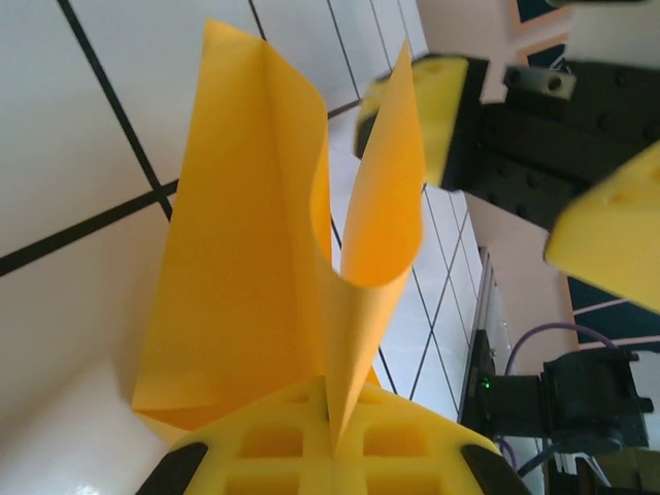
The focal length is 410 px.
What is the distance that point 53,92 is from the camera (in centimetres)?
10.7

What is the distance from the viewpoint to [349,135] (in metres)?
0.269

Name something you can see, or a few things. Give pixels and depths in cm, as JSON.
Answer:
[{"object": "sheet", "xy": [248, 237], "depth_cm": 12.8}]

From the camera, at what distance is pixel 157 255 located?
0.420 ft

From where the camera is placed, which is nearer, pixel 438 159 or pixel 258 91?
pixel 258 91

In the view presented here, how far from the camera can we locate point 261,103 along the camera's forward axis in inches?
4.90

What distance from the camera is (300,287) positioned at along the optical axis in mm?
125

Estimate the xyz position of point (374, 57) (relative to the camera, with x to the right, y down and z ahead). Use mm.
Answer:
(39, -161, 339)

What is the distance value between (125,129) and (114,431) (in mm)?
88

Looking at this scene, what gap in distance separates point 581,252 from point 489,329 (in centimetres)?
53.8

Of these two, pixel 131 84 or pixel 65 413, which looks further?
pixel 131 84

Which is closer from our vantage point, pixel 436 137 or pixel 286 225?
pixel 286 225

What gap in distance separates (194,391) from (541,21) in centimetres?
63.0

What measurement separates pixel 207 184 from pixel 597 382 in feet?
1.307

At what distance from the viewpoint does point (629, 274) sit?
9.8cm

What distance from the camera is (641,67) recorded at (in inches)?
5.53

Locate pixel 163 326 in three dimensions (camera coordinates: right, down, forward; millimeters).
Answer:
(-50, 23, 122)

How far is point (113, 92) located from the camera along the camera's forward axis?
0.123 meters
